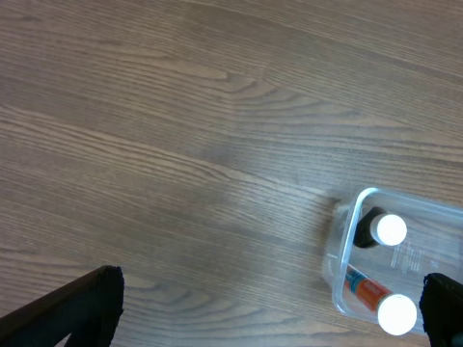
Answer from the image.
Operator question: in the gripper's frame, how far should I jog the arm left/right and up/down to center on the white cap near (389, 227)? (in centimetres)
11.4 centimetres right, then 10.7 centimetres down.
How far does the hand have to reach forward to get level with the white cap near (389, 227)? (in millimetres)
177 millimetres.
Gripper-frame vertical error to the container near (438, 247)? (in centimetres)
20.2 centimetres down.
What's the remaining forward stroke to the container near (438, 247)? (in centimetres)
26.5 centimetres.
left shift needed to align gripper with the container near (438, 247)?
No.
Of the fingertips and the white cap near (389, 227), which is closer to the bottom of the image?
The fingertips.
